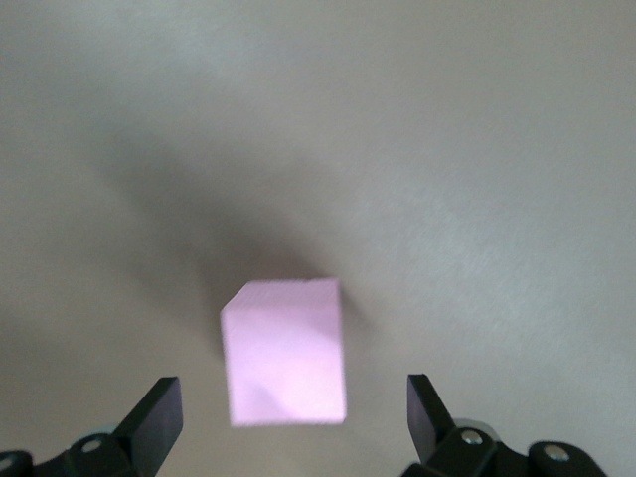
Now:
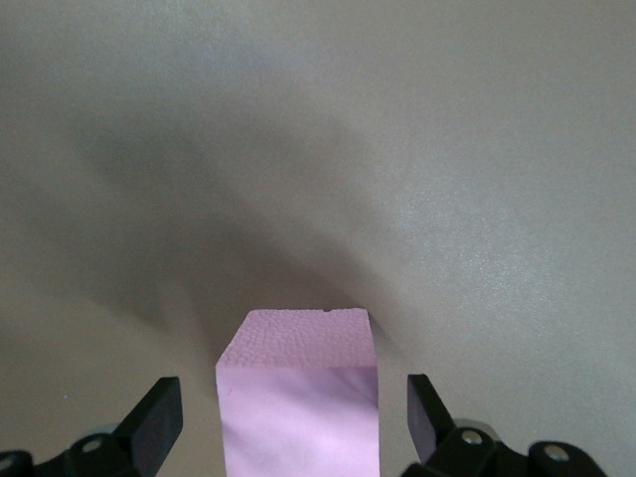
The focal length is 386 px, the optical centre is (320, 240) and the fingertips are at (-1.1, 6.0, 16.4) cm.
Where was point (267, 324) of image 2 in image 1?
[259, 291]
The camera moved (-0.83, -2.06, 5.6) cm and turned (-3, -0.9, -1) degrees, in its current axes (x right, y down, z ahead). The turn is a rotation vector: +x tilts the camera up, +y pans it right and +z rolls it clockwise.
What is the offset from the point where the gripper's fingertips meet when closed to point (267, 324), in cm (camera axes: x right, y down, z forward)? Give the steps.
Match in image 1: (259, 291)
Lens distortion: small
Without the rotation = (259, 291) rotated by (3, 0.9, 1) degrees = (265, 269)
Shift in y = 269 − 324 = -55 px
Pixels from centre = 269 − 240 = 29 px
Depth = (focal length × move down − pixels from centre × move ahead) / shift = (386 × (-2.06) − 29 × 5.6) / (-55) = (-795.16 − 162.4) / (-55) = -957.56 / (-55) = 17.4 cm
Right of the camera = (x − centre x) × depth / focal length = (267 − 320) × 17.4 / 386 = -2.4 cm
Down from the camera = (y − centre y) × depth / focal length = (324 − 240) × 17.4 / 386 = 3.8 cm
From the fingertips = (right, down, depth) − fingertips = (-2.4, 3.8, 17.4) − (-1.1, 6.0, 16.4) = (-1.3, -2.2, 1.0) cm
If I closed now, would that point be between the fingertips? no
